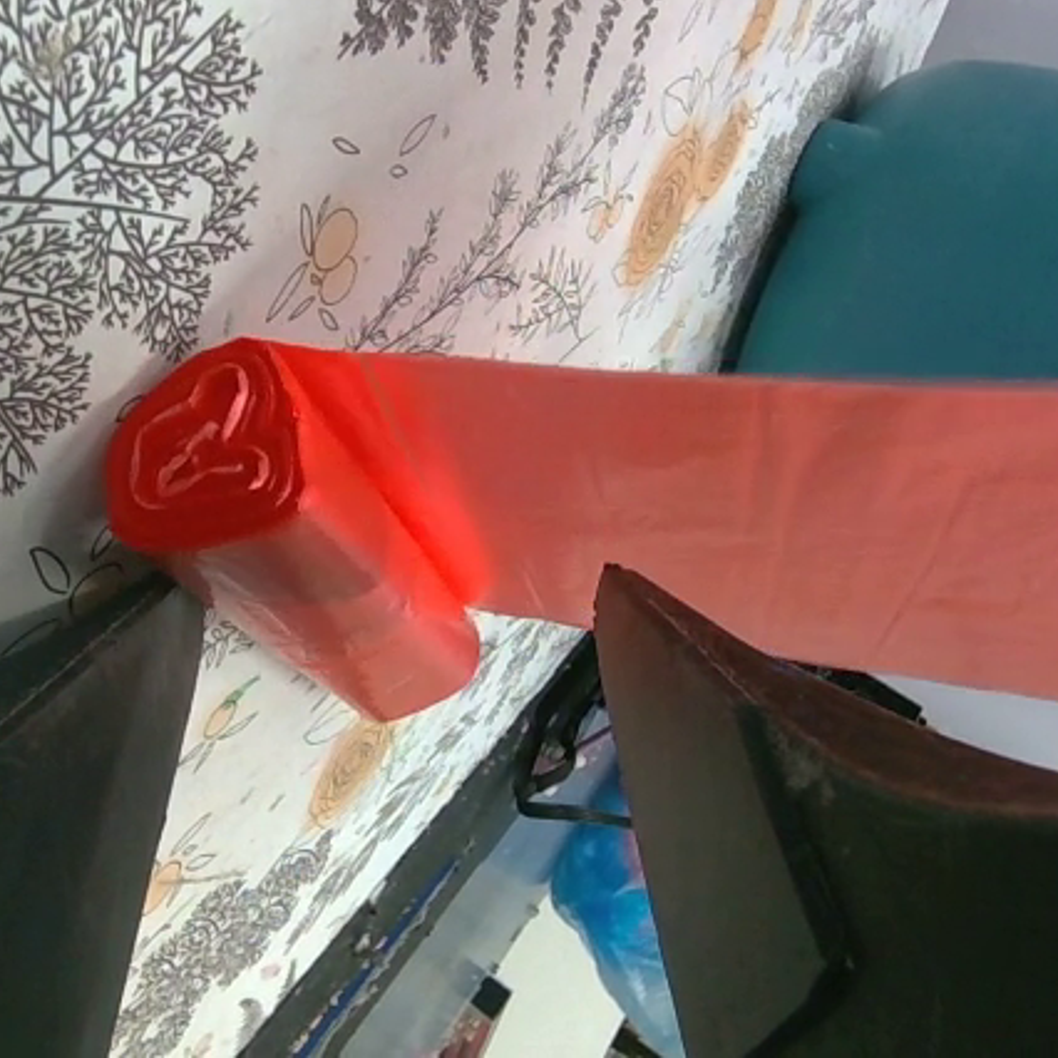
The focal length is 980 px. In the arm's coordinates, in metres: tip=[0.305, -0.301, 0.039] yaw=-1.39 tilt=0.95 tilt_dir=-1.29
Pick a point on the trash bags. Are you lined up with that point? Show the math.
Trash bags: at (294, 520)
Going straight down, the gripper lands at: (385, 585)
Gap right in the image ≈ -0.016 m
Gap up in the image ≈ 0.029 m
Image right, in the arm's axes = (cos(yaw), sin(yaw)) = (cos(-1.39), sin(-1.39)) = (0.180, -0.984)
Image up, in the arm's axes = (-sin(yaw), cos(yaw)) = (0.984, 0.180)
Move = gap right * image right + gap up * image up = -0.016 * (0.180, -0.984) + 0.029 * (0.984, 0.180) = (0.026, 0.021) m
Target = tip + move = (0.305, -0.301) + (0.026, 0.021) = (0.331, -0.280) m
Distance to move = sqrt(0.026^2 + 0.021^2) = 0.033 m
Lined up (within 0.02 m)? 0.033 >= 0.02, so no
